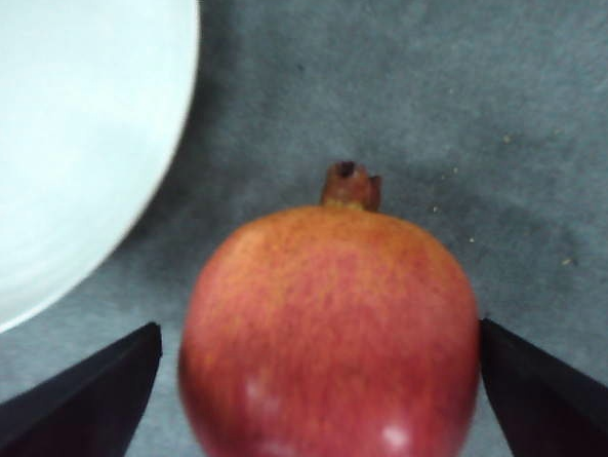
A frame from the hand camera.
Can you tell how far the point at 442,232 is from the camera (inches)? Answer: 6.2 inches
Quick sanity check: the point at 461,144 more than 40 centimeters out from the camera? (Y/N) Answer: N
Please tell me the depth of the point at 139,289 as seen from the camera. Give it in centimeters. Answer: 16.7 centimeters
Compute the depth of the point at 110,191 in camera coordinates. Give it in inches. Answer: 6.1 inches
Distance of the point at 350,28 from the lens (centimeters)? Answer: 15.8 centimeters
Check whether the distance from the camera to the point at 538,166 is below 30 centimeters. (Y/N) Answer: Y
